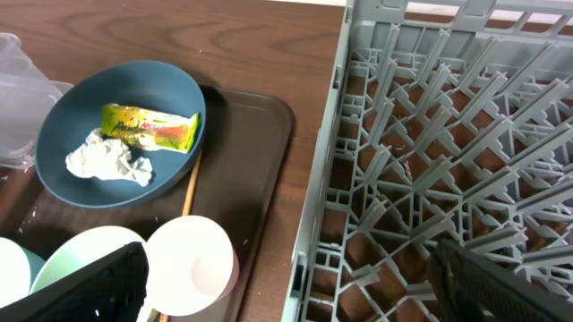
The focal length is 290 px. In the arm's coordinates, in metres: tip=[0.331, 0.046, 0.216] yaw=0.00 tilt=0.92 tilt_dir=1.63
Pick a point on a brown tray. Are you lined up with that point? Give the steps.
Brown tray: at (249, 125)
Going straight down, the gripper lands at: (297, 293)
Error right in the image: about -0.064 m
Error up in the image: about 0.209 m
Image right, in the arm's axes = (cos(yaw), sin(yaw)) = (cos(0.00), sin(0.00)) = (1.000, 0.000)
Image up, in the arm's axes = (-sin(yaw), cos(yaw)) = (0.000, 1.000)
Move = error right * image right + error up * image up = -0.064 * (1.000, 0.000) + 0.209 * (0.000, 1.000) = (-0.064, 0.209) m
Goal = tip + move = (0.331, 0.046) + (-0.064, 0.209) = (0.267, 0.255) m
Length of the move = sqrt((-0.064)^2 + 0.209^2) = 0.219 m
Lined up (within 0.02 m)? 0.219 >= 0.02, so no
